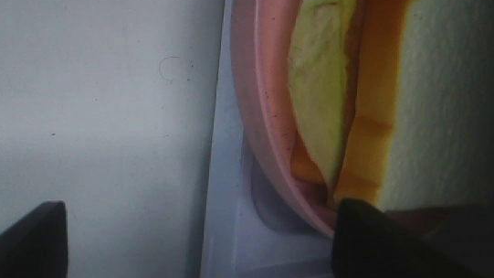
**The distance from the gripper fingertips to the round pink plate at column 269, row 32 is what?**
About 5.0 inches.

